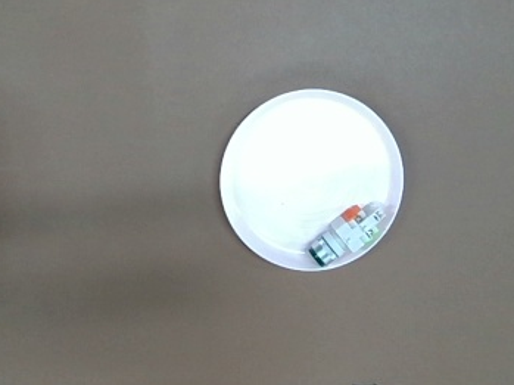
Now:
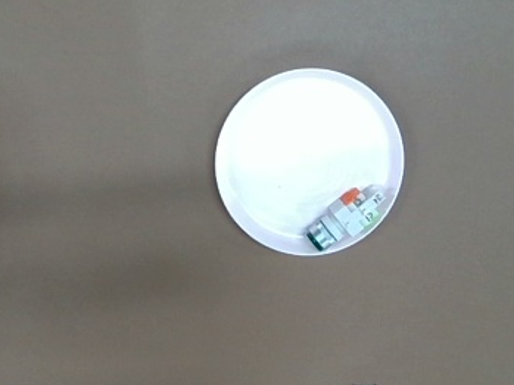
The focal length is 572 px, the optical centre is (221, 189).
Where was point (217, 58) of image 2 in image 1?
[222, 78]
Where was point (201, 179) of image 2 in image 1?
[206, 195]
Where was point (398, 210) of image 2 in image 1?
[398, 227]
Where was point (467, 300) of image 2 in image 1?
[466, 315]
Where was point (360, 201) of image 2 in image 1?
[360, 218]
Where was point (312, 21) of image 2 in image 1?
[315, 43]
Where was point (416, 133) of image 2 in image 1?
[415, 152]
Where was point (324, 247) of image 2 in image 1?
[326, 262]
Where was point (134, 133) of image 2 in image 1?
[142, 150]
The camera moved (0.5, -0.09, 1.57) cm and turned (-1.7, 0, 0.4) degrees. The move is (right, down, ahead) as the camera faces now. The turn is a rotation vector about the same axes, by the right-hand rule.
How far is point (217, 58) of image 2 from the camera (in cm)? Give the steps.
Match in image 1: (222, 78)
Lens distortion: small
Without the rotation = (222, 78) rotated by (1.7, 0, -0.4) degrees = (221, 60)
Disparity in x = 221 - 217 = 4 px, too small to triangulate
Depth by eye ~ 56.2 cm
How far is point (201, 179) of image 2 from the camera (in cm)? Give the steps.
Match in image 1: (206, 195)
Lens distortion: small
Without the rotation = (206, 195) rotated by (1.7, 0, -0.4) degrees = (206, 178)
Disparity in x = 206 - 201 = 5 px, too small to triangulate
Depth by eye ~ 58.3 cm
